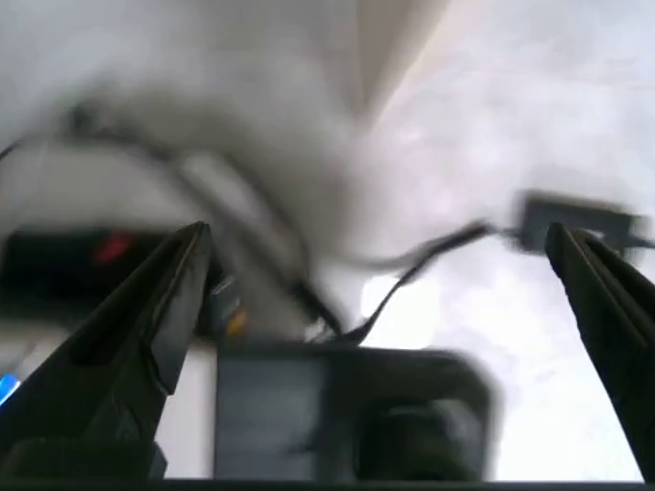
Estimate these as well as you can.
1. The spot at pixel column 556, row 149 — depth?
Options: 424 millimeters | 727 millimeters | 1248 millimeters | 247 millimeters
727 millimeters
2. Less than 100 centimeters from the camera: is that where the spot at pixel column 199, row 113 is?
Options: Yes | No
Yes
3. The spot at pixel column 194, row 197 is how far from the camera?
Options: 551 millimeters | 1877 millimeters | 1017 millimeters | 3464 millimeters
551 millimeters
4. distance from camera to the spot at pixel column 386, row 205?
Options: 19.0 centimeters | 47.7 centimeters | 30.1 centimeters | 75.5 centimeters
75.5 centimeters
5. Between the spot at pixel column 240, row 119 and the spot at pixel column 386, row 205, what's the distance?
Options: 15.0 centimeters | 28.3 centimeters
28.3 centimeters
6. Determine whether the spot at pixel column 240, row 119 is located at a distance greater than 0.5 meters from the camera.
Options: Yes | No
Yes
